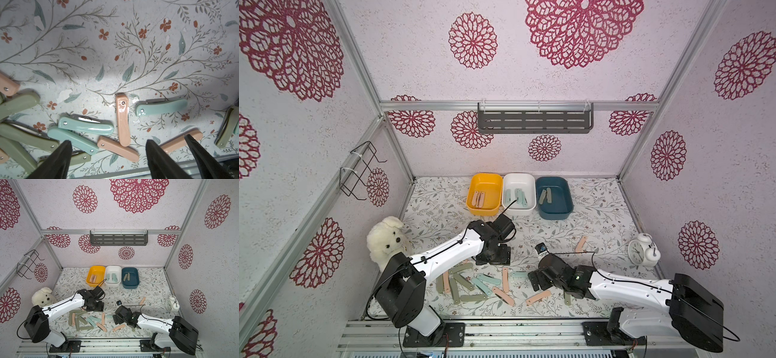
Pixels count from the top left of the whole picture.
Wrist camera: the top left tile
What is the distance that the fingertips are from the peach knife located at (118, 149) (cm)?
12.3 centimeters
